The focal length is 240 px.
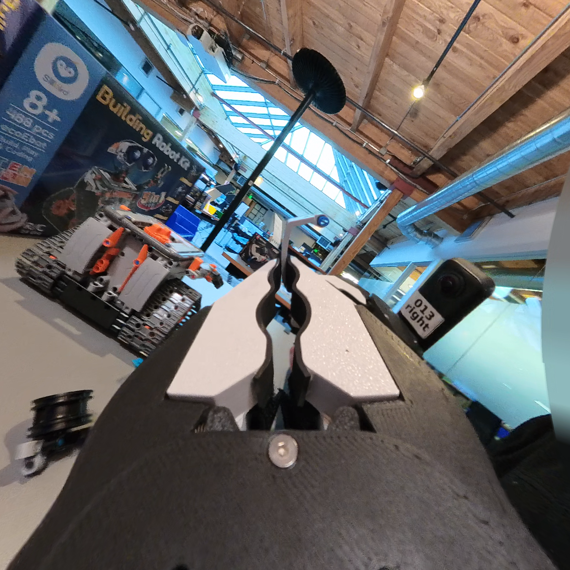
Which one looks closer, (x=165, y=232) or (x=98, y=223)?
(x=98, y=223)

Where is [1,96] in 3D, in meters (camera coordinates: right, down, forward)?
(-0.249, -0.165, 0.209)

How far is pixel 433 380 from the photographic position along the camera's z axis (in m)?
0.07

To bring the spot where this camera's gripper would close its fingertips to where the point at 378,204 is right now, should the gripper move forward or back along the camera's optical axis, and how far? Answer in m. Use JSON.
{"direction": "forward", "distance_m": 4.838}

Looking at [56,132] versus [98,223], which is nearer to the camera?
[98,223]

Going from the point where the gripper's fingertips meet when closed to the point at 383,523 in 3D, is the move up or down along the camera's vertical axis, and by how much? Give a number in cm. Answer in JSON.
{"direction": "down", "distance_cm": 5.5}

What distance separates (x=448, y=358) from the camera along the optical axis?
341.8 cm

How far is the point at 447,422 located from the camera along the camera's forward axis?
58mm

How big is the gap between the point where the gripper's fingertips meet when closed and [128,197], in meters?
0.37

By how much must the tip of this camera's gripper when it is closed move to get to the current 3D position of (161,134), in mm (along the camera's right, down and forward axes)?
(-191, -217, 218)

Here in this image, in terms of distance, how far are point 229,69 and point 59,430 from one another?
17.433ft

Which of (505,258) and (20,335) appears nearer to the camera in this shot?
(20,335)

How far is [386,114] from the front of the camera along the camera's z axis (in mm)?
3575

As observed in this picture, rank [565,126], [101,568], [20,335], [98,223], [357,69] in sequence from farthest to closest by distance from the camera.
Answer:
1. [357,69]
2. [565,126]
3. [98,223]
4. [20,335]
5. [101,568]

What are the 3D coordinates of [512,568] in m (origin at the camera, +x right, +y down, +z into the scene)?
(0.035, 0.043, 0.036)

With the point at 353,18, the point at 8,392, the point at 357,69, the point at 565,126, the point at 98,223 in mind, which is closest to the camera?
the point at 8,392

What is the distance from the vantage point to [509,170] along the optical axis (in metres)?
2.01

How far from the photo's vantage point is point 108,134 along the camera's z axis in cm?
30.1

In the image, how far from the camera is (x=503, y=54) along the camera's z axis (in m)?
2.09

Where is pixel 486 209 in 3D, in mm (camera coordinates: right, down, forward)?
(3088, -1158, 3666)

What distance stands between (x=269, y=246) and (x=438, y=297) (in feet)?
5.80

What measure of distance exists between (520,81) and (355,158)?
2301 millimetres

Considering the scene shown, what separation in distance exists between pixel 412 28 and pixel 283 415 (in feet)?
11.99

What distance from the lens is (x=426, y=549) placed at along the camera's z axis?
0.124 ft

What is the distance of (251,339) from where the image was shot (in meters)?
0.08

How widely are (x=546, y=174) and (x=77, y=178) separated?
14.096ft

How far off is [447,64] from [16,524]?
379.3cm
